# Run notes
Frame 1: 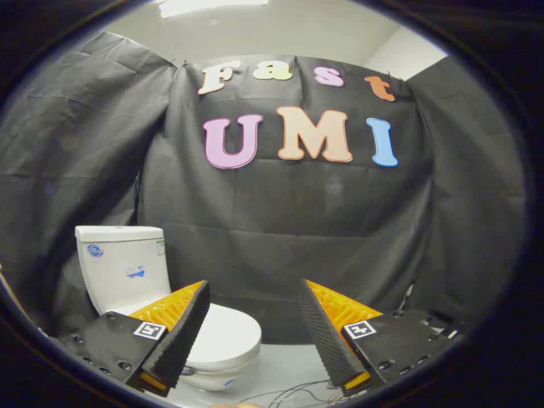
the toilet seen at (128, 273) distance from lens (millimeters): 446
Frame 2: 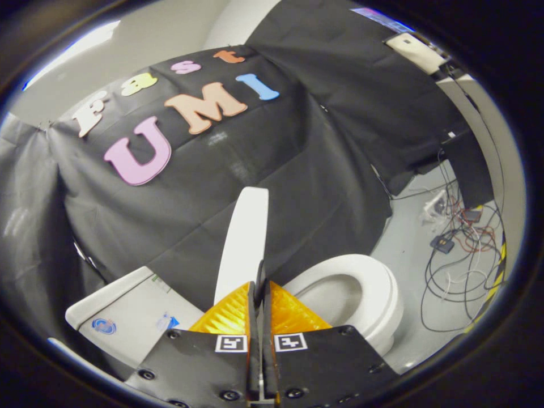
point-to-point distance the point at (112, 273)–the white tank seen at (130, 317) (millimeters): 391
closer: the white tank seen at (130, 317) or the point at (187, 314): white tank seen at (130, 317)
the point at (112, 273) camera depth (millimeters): 464
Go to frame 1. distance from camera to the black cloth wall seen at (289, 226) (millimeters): 771
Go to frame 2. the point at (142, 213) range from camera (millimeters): 603
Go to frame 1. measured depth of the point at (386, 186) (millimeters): 725
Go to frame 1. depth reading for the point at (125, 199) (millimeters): 699
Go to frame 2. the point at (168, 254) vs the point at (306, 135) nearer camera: point at (168, 254)
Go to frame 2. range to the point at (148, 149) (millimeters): 637
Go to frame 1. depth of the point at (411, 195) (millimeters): 714
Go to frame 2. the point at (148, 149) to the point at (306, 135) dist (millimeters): 783
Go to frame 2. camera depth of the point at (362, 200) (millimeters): 947
